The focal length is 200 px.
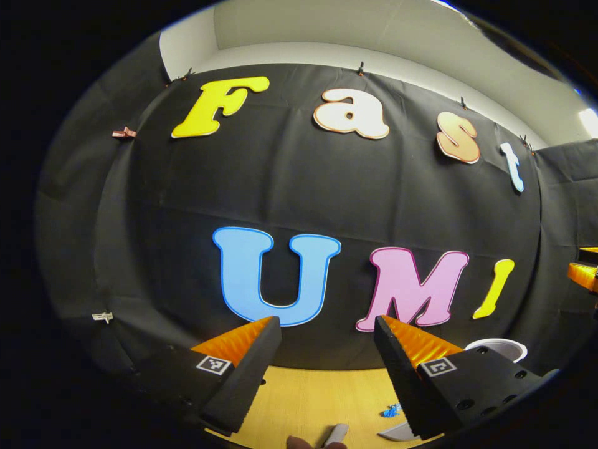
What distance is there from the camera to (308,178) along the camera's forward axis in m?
0.447

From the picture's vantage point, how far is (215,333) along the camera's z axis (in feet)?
1.525

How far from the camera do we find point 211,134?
0.480 metres

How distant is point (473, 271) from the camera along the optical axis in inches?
15.87

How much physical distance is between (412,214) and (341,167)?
21.6 cm

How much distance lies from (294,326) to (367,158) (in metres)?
0.514

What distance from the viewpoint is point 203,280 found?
448 millimetres

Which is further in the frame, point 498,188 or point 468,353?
point 498,188

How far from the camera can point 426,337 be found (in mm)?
83

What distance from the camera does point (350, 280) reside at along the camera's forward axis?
42.9 cm

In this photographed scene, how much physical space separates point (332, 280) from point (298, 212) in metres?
0.190

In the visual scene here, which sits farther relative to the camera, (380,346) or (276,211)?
(276,211)

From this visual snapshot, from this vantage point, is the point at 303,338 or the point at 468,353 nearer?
the point at 468,353

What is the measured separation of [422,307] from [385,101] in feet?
2.355

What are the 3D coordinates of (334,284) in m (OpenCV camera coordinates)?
(0.079, 0.155, 0.431)

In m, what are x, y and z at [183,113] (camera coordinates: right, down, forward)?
(-0.422, -0.428, 0.502)

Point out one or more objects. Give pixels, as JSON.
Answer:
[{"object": "wooden desktop", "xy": [311, 400]}]

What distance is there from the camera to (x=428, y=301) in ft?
1.350
